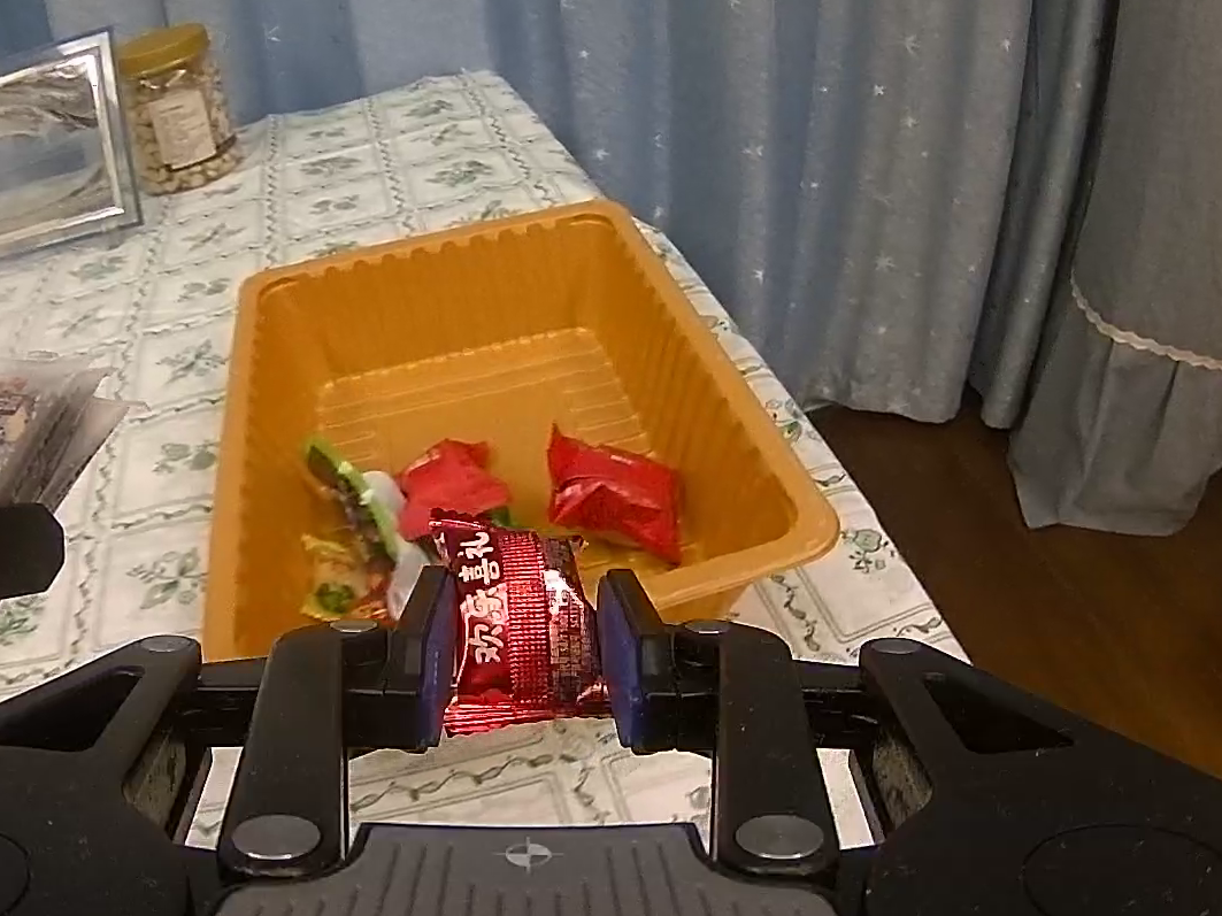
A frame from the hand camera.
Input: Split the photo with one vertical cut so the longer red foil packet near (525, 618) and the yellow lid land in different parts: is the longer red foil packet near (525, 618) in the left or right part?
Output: Right.
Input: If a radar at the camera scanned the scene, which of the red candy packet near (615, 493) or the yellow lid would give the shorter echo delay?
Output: The red candy packet.
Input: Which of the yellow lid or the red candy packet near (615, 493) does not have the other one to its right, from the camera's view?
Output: The red candy packet.
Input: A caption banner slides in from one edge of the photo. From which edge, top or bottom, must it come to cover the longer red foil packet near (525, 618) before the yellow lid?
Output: Bottom.
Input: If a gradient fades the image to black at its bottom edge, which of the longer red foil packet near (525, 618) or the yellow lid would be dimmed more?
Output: The longer red foil packet.
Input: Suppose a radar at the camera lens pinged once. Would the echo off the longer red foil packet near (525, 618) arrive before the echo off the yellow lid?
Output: Yes.
